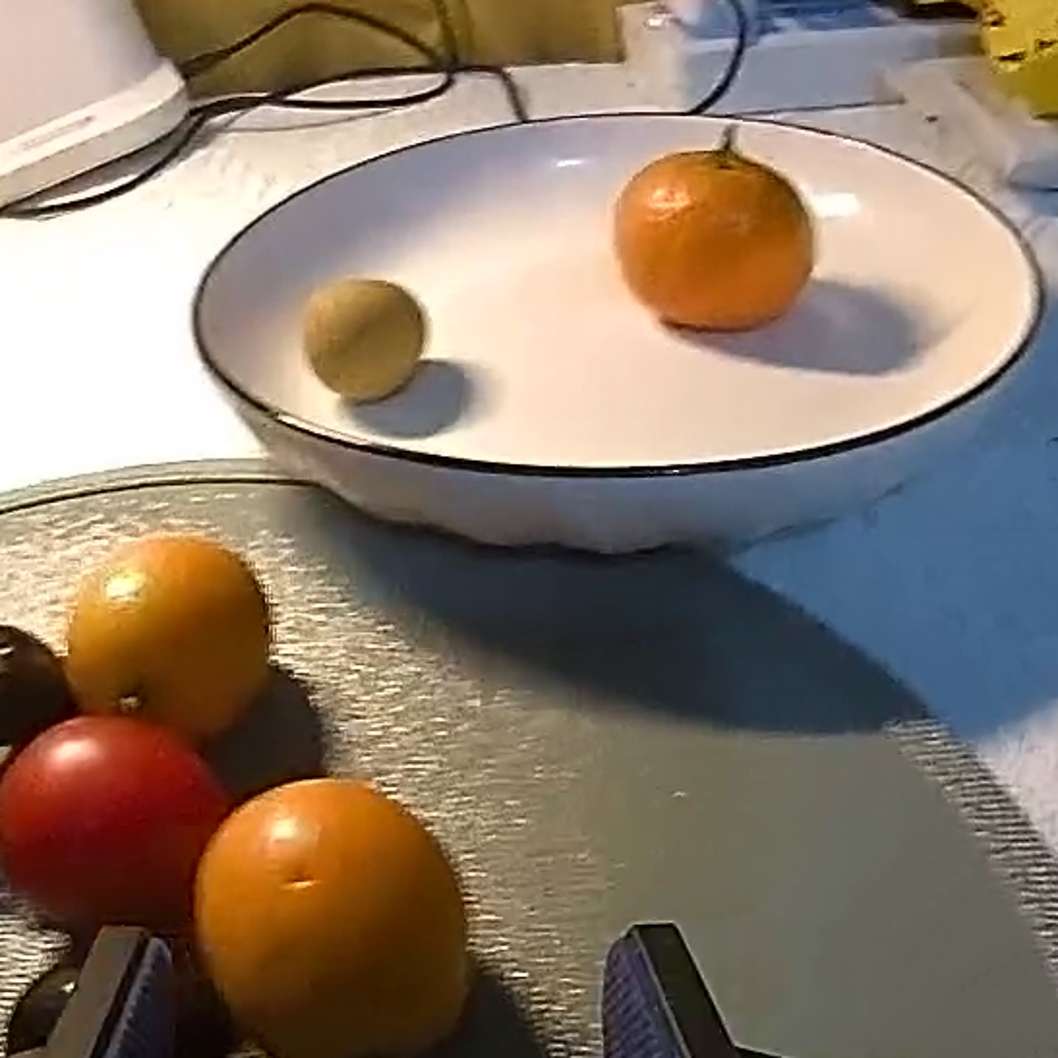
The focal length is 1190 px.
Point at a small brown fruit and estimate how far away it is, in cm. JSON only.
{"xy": [366, 337], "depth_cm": 23.1}
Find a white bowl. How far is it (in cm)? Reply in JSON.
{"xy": [888, 463], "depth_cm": 17.5}
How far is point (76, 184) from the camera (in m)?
0.406
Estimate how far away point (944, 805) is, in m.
0.157
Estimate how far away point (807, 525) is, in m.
0.205
